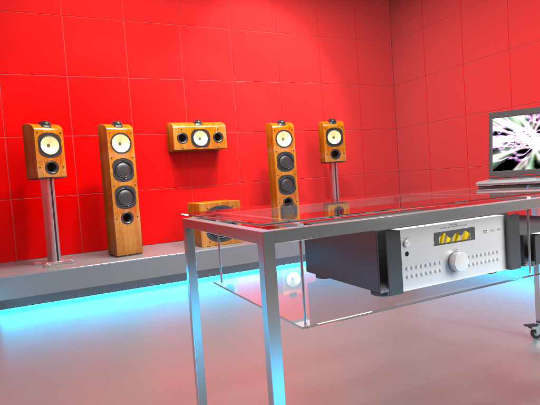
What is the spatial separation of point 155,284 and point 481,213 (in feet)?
9.85

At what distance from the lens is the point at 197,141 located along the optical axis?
165 inches

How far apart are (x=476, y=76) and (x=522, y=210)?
132 centimetres

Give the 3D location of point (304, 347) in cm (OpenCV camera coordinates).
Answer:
(16, 66, 212)

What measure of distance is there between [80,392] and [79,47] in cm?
311

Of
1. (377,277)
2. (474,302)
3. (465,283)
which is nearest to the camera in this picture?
(377,277)

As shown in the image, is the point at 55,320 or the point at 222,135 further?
the point at 222,135

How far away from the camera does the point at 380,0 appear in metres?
5.33

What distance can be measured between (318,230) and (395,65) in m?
4.95

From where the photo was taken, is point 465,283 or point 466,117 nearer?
point 465,283

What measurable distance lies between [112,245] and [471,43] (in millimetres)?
3723

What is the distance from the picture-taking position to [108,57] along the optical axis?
4068 mm

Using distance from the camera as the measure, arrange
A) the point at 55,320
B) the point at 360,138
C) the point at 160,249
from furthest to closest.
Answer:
the point at 360,138, the point at 160,249, the point at 55,320

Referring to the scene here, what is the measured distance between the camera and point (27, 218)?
3812 millimetres

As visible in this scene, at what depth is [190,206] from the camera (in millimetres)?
4043

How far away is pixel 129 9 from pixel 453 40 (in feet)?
10.2

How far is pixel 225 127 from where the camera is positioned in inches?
169

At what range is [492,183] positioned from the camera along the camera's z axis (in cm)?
159

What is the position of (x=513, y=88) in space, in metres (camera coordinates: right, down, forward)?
(2.13, -1.00, 4.08)

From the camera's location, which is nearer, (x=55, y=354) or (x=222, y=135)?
(x=55, y=354)

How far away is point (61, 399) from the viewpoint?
1.76 meters

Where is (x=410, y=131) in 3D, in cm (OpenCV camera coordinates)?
(158, -80, 526)

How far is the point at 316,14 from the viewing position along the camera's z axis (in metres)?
4.97
